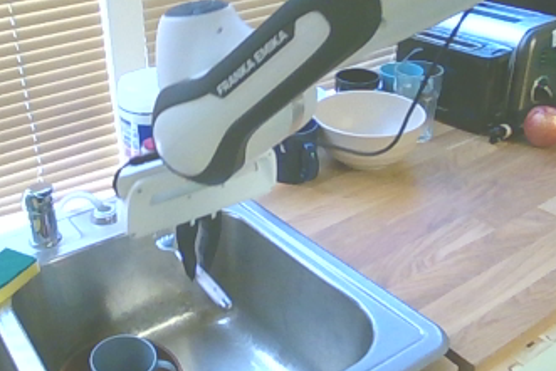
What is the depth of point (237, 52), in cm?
53.2
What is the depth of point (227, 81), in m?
0.54
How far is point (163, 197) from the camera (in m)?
0.75
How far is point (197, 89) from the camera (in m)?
0.56
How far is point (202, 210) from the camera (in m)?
0.79
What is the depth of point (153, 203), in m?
0.75
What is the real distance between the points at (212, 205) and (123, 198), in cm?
11.5
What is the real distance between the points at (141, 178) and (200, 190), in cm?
8.2
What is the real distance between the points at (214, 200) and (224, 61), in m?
0.28
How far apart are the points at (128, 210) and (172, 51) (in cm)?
18.7
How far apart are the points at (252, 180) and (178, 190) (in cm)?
10.0
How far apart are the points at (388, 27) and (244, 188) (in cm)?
36.7
